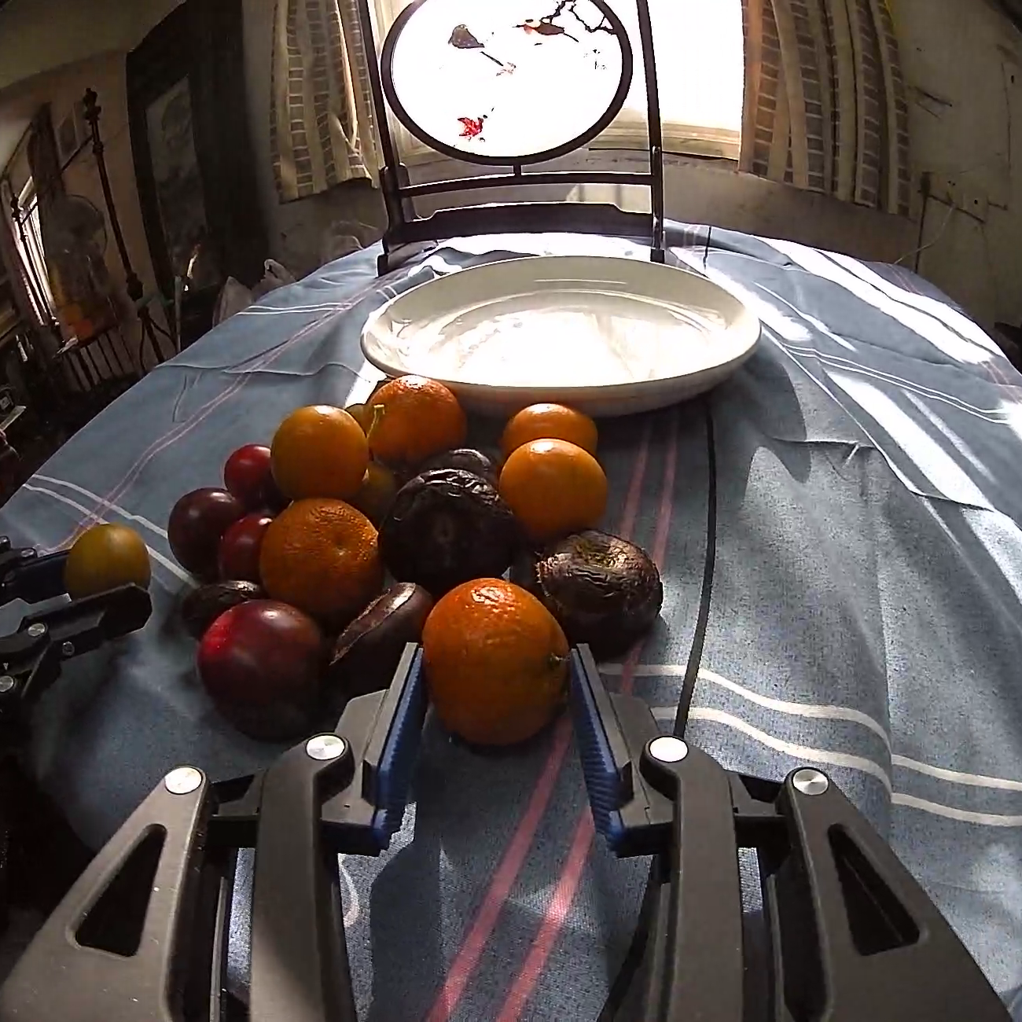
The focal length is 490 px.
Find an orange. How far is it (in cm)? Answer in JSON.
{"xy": [494, 661], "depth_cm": 10.7}
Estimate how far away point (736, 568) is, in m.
0.159
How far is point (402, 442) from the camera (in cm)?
19.8
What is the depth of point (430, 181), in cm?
112.0
